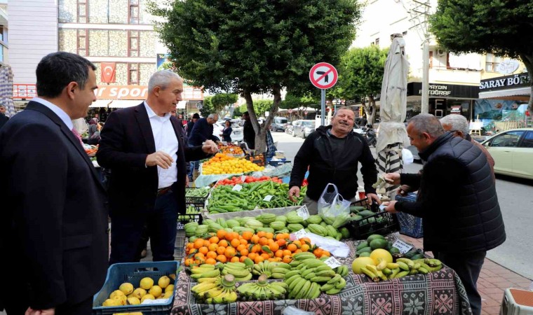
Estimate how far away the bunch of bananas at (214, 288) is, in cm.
269.1
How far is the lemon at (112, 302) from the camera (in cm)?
274.4
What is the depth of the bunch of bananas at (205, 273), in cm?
296.5
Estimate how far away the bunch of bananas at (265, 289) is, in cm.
269.7
